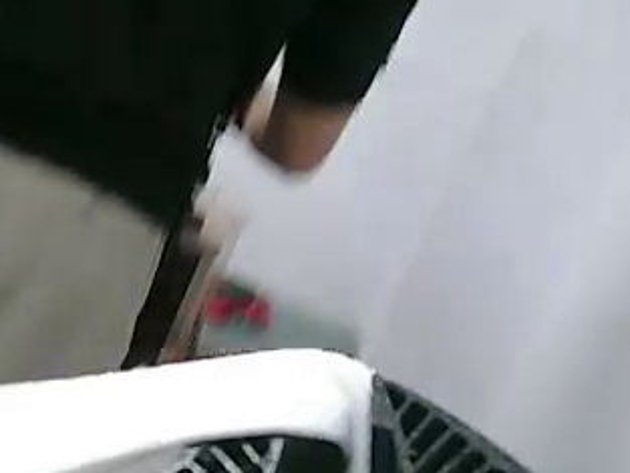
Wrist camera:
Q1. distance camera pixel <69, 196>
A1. Depth: 764 millimeters.

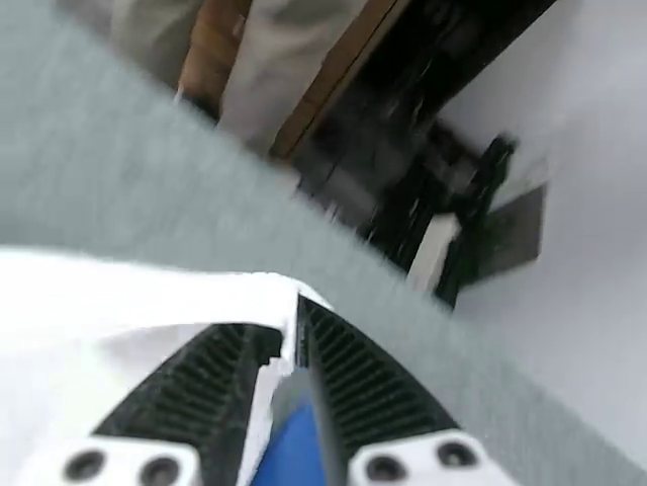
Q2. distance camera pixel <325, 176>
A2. Depth: 1269 millimeters.

